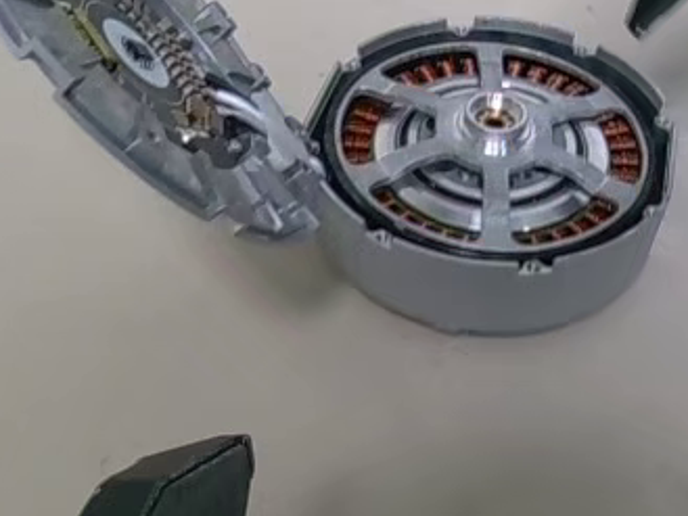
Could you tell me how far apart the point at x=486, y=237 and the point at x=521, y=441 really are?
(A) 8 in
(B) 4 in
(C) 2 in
(C)
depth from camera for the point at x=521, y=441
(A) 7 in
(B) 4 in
(A)
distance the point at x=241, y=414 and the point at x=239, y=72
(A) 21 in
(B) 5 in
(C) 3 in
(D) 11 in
(C)
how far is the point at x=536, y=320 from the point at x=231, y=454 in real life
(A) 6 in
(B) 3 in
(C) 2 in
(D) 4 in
(D)
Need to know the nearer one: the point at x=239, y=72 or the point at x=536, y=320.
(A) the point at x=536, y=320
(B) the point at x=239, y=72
(B)
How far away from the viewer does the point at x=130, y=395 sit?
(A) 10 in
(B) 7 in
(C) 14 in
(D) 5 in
(B)
